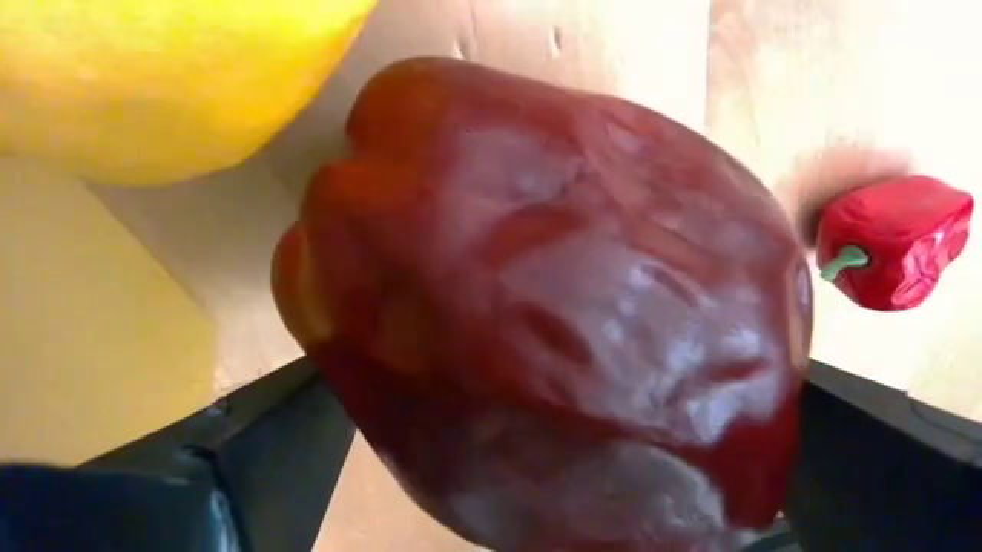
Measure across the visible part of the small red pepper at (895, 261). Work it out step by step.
Actual span ≈ 3.6 cm
Edges: (895, 178), (895, 310)
Span in the image = 310 - 178 = 132 px
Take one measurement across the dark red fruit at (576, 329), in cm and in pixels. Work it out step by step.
Actual span ≈ 7.9 cm
Edges: (275, 256), (802, 384)
Span in the image = sqrt((802 - 275)^2 + (384 - 256)^2) = 542 px
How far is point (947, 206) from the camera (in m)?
0.121
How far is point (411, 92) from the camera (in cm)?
7.2
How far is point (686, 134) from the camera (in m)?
0.077
